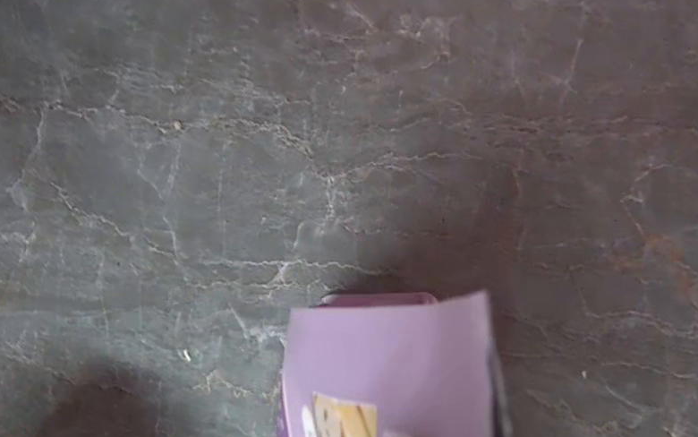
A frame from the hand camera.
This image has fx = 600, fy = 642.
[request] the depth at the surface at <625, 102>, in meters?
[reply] 0.28 m
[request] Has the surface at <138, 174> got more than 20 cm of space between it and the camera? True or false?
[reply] true
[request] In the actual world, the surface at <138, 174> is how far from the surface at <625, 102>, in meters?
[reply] 0.24 m
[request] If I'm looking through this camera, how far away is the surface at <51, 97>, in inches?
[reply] 12 in
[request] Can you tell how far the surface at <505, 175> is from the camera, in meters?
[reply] 0.28 m
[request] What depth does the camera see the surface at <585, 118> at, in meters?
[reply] 0.28 m
